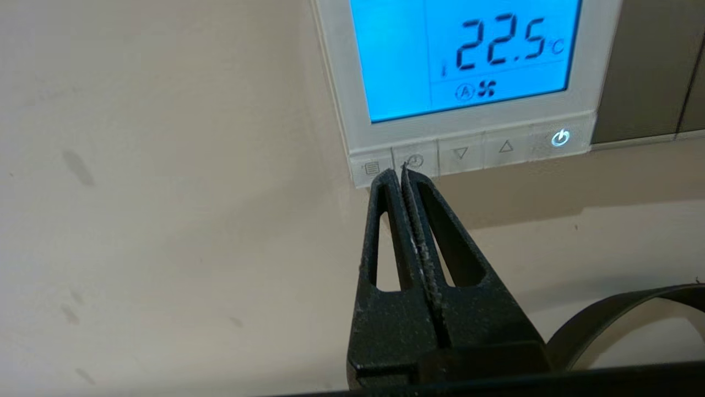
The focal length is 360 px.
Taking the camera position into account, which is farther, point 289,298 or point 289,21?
point 289,298

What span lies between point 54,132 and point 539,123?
17.8cm

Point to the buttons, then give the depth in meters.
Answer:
[460,153], 0.123 meters

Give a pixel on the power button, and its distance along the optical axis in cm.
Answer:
[559, 137], 12.1 cm

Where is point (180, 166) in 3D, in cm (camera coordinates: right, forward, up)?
(-7.1, 14.4, 1.4)

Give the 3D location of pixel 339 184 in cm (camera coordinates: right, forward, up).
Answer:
(-0.7, 15.1, 0.7)

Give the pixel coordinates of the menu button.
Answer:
(370, 166)

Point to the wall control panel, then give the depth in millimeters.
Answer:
(335, 83), 110 millimeters

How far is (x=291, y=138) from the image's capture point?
0.138m

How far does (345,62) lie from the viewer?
0.106 m

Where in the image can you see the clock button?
[416,160]

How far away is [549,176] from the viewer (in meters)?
0.150

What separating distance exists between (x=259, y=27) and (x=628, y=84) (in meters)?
0.120

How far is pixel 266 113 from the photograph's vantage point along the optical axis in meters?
0.132

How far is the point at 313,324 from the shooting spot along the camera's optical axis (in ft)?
0.680

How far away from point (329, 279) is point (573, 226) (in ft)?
0.397

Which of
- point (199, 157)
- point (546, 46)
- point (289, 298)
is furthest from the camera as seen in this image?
point (289, 298)

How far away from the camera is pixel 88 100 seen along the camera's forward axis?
12.8 centimetres

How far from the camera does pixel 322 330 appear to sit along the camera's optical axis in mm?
210

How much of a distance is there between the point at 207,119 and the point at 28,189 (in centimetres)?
8.9

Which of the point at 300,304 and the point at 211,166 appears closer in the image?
the point at 211,166

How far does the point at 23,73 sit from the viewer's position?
0.122 meters
